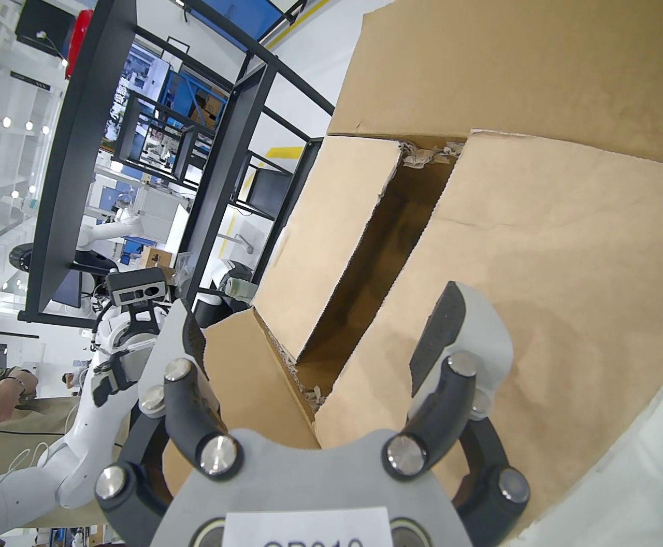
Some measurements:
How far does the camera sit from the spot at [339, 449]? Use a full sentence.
The z-distance from the camera to the spot at [339, 449] is 6.1 cm.
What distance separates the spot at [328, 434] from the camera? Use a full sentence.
Judging by eye, the spot at [328, 434] is 19.8 cm from the camera.
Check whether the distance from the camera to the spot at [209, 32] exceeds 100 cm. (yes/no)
Yes.
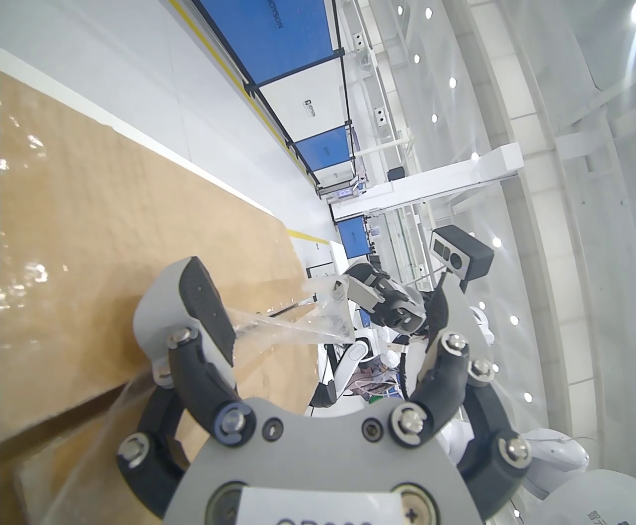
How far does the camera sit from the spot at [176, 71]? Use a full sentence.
The z-distance from the camera to the spot at [176, 71] is 138.0 cm.
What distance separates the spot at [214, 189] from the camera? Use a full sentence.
Judging by eye, the spot at [214, 189] is 18.6 cm from the camera.
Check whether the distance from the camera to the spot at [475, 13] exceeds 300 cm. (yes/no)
Yes.
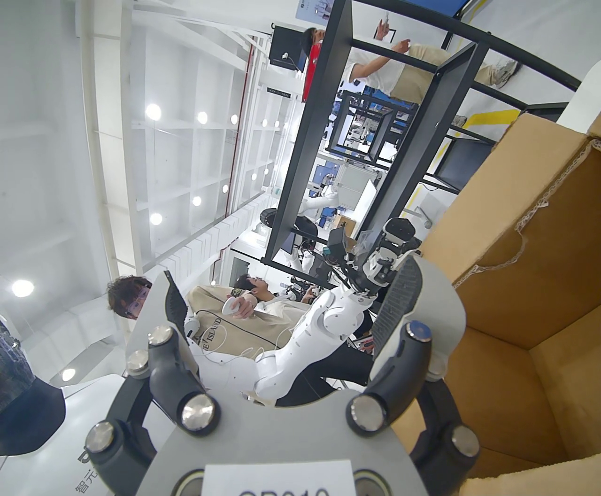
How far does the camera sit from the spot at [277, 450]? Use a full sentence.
The z-distance from the camera to the spot at [277, 450] is 5.6 cm.
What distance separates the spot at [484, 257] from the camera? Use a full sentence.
Judging by eye, the spot at [484, 257] is 23.1 cm from the camera.
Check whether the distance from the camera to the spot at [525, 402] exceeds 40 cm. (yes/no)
No.
